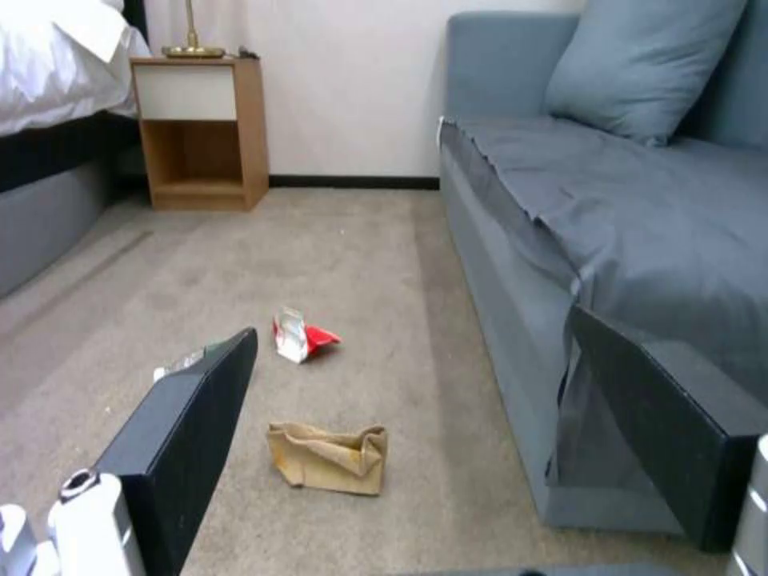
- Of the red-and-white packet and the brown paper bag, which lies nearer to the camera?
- The brown paper bag.
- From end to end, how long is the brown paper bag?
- 17.3 cm.
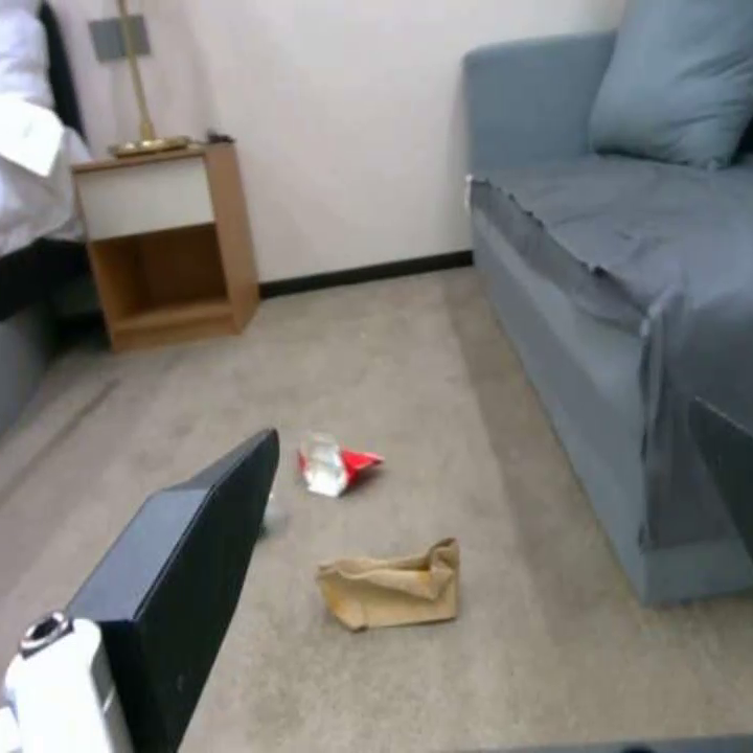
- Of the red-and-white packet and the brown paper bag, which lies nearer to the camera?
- The brown paper bag.
